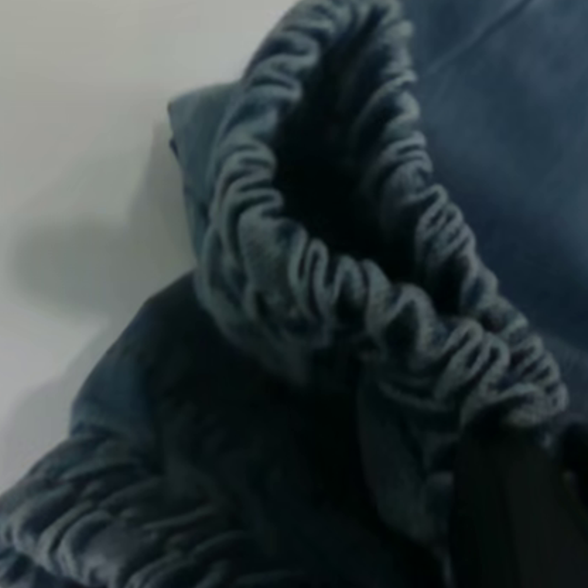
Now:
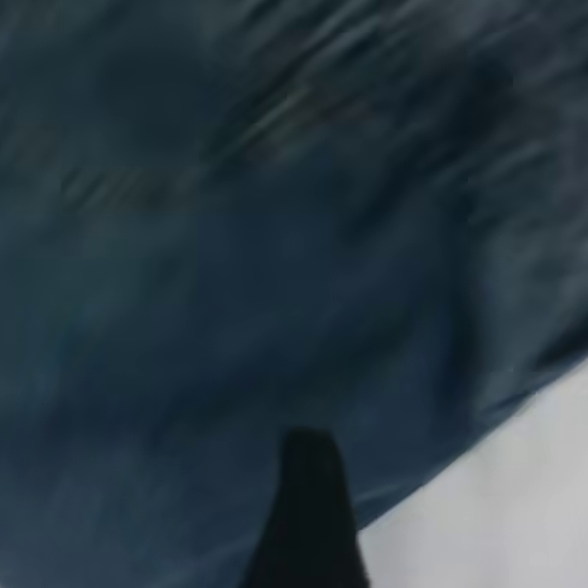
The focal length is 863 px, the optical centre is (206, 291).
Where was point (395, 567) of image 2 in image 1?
out of view
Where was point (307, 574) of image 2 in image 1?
on the gripper
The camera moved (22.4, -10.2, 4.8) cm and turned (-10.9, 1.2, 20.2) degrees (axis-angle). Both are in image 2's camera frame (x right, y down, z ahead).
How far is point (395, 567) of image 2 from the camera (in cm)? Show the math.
Same point in image 1: out of view, so can't triangulate
Estimated depth ≈ 35.7 cm
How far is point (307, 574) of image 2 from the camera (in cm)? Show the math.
Same point in image 1: it moves with the camera, so can't triangulate
Estimated depth ≈ 8.9 cm
